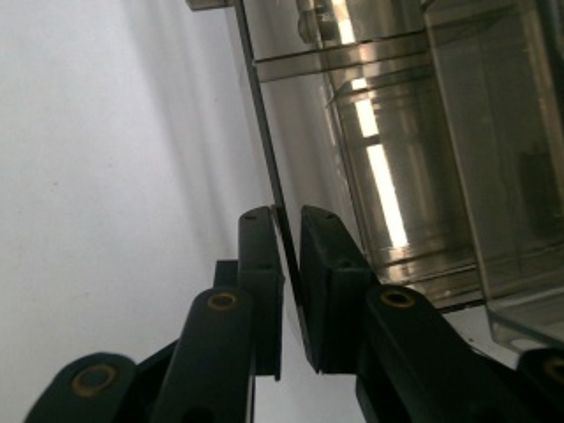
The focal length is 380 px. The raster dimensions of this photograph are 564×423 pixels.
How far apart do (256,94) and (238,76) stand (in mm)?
10

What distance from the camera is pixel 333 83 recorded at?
0.522 ft

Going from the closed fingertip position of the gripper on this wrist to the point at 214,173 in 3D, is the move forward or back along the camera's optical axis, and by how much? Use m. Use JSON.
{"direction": "forward", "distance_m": 0.042}

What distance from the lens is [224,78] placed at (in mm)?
155

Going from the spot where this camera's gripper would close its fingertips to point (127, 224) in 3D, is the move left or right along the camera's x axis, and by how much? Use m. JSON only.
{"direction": "left", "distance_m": 0.063}

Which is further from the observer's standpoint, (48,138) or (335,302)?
(48,138)

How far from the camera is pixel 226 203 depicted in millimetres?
156

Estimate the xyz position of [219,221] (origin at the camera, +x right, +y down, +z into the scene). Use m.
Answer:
(-0.026, 0.004, 0.156)

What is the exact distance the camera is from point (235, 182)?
0.513ft

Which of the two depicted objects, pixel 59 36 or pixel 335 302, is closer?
pixel 335 302

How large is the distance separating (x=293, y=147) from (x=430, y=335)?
109mm

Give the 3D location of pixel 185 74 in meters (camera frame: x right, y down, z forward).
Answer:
(-0.039, -0.055, 0.152)

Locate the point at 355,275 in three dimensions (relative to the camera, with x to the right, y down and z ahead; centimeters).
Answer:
(1.4, 1.3, 7.6)

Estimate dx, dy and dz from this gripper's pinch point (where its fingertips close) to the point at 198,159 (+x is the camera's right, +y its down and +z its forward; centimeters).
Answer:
(-3.4, -2.8, 4.1)

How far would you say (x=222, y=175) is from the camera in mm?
156

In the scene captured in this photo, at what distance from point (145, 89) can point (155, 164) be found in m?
0.03

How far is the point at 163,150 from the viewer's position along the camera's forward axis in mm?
152

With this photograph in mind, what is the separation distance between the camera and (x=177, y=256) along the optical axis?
0.505 feet

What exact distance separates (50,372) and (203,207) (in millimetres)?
92

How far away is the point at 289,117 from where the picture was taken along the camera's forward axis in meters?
0.16

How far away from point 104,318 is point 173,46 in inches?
4.47

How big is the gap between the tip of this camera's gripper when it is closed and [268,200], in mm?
47

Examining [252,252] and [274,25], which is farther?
[274,25]

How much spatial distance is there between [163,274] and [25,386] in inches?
2.84

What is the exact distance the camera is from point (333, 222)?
9.6cm
